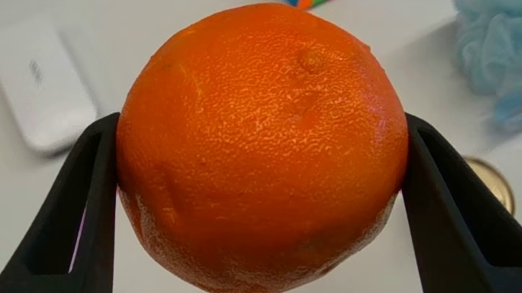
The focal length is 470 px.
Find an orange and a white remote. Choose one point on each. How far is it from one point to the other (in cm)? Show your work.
Orange: pixel (263, 129), depth ≈ 9.0 cm
White remote: pixel (48, 97), depth ≈ 38.2 cm
Offset in the image plane ≈ 15.8 cm
Depth offset = 38.2 − 9.0 = 29.2 cm
Straight-line distance = √(offset in the image plane² + depth offset²) = √(15.8² + 29.2²) = 33.2 cm
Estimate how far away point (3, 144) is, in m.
0.396
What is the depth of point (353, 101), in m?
0.096
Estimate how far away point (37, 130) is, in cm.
37.3
